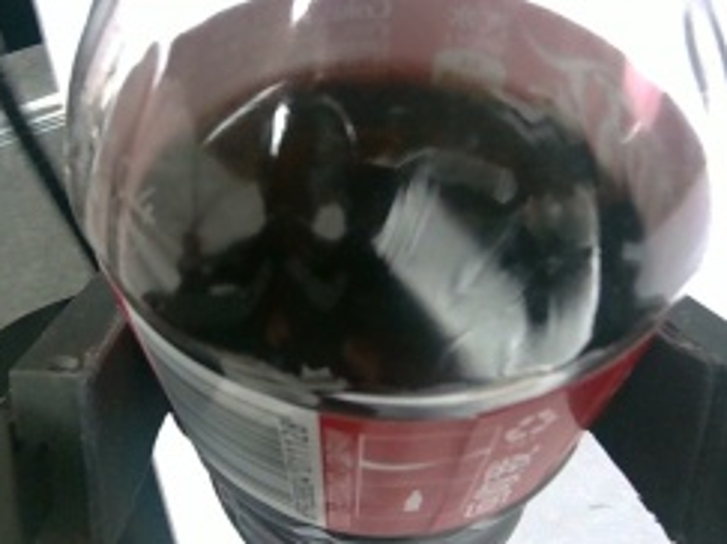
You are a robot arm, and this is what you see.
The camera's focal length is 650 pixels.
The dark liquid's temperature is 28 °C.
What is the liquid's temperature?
28 °C

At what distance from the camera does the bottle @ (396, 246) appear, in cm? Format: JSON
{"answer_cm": 6}

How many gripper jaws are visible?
Two jaws.

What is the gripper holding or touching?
It is holding a clear bottle with a red label.

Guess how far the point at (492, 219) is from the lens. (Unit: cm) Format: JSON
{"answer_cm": 6}

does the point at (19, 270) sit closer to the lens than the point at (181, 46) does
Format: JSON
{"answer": false}

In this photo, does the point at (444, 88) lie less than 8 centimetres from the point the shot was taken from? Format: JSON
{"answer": true}

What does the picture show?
A close-up of a clear container with a red label and dark liquid inside, between two dark gripper jaws.

